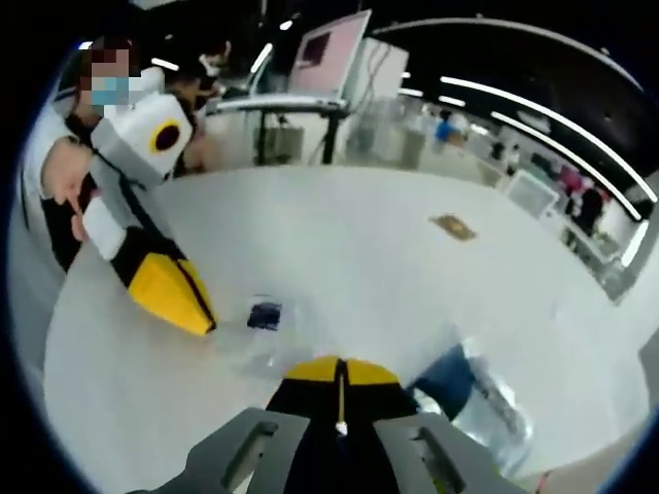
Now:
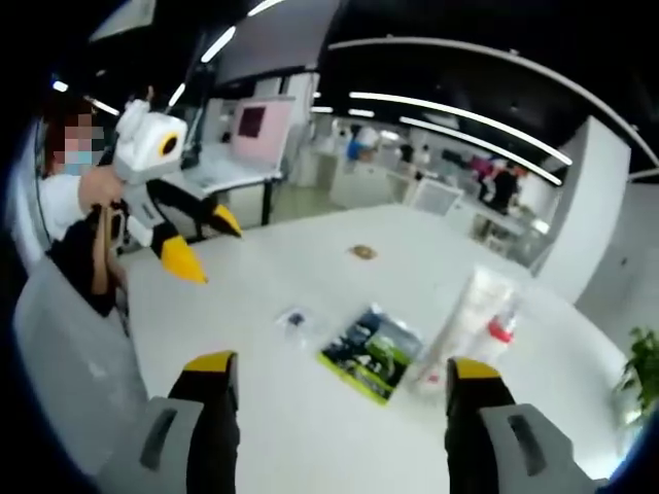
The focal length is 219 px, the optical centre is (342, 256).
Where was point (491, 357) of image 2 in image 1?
out of view
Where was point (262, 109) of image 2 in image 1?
[326, 36]
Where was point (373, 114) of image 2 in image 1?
[464, 104]
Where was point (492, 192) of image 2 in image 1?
[579, 210]
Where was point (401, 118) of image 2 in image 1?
[492, 113]
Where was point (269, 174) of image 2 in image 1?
[326, 98]
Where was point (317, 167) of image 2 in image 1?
[404, 143]
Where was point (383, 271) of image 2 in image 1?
[485, 265]
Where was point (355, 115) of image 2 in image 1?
[446, 103]
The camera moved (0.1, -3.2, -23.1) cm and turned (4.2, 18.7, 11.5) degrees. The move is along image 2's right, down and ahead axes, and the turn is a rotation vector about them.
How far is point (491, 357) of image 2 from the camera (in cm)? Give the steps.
In image 1: out of view, so can't triangulate
Depth ~ 21.1 cm
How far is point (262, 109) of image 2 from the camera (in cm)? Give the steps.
In image 1: (326, 36)
Lens distortion: too large to triangulate
Depth ~ 56.2 cm
